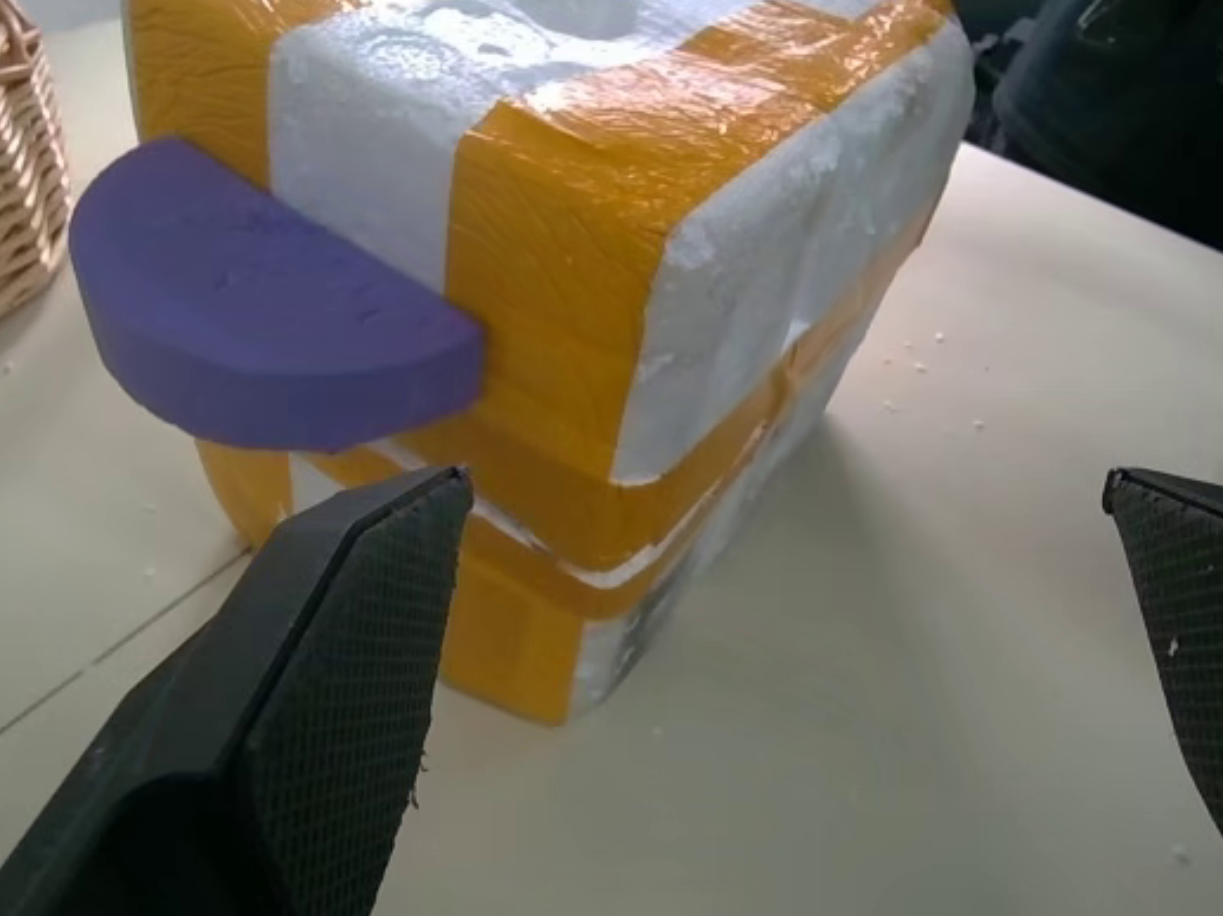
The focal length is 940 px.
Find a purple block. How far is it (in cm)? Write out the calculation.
Location: (244, 323)
Edges: (74, 219), (414, 425)
Apparent size = sqrt((414 - 74)**2 + (425 - 219)**2) = 398 px
Physical size ~ 8.0 cm
Depth = focal length * physical size / apparent size = 940 * 8.0 / 398 = 18.9 cm
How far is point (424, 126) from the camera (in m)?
0.17
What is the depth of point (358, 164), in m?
0.18
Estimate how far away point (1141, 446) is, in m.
0.49
